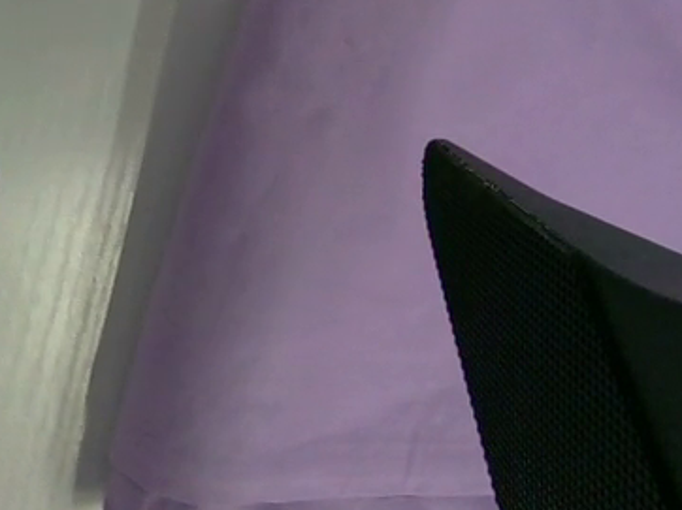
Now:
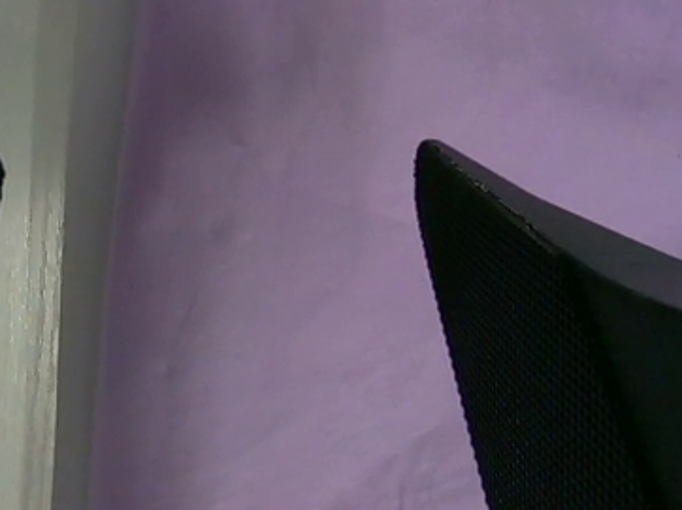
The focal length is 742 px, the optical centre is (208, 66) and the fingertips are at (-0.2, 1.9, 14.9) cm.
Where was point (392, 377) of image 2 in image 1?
[430, 317]
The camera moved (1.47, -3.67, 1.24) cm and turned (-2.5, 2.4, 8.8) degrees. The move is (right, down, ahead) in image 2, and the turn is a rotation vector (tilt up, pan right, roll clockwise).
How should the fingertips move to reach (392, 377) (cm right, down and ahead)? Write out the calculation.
Same point in image 1: (430, 317)
Lens distortion: small
Corrected for the turn = (430, 317) rotated by (2.5, -2.4, -8.8) degrees = (426, 245)
Shift in y = 245 - 377 = -132 px
Pixels from centre = 245 - 66 = 179 px
Depth = (focal length * move down - pixels from centre * move ahead) / shift = (742 * (-3.67) - 179 * 1.24) / (-132) = (-2723.14 - 221.96) / (-132) = -2945.1 / (-132) = 22.3 cm
Right of the camera = (x - centre x) * depth / focal length = (392 - 208) * 22.3 / 742 = 5.5 cm
Down from the camera = (y - centre y) * depth / focal length = (377 - 66) * 22.3 / 742 = 9.3 cm
Offset = (right, down, depth) - fingertips = (5.5, 9.3, 22.3) - (-0.2, 1.9, 14.9) = (5.7, 7.4, 7.4) cm
Would the fingertips close on that exact spot? no
